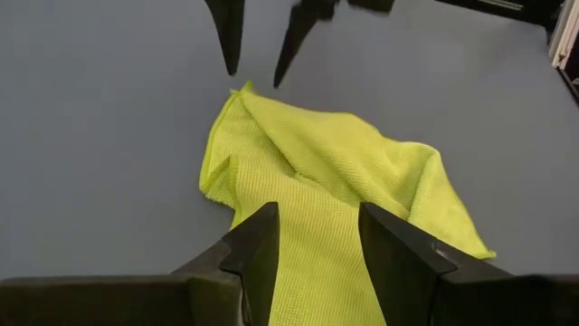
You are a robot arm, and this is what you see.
* **Euclidean distance to the small lime-green towel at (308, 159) from fingertips:** 0.11 m
